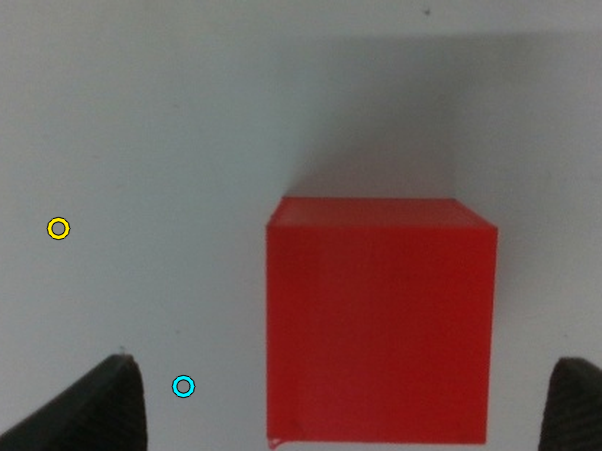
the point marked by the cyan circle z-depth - 0.20 m
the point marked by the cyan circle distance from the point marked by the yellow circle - 0.06 m
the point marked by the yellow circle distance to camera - 0.20 m
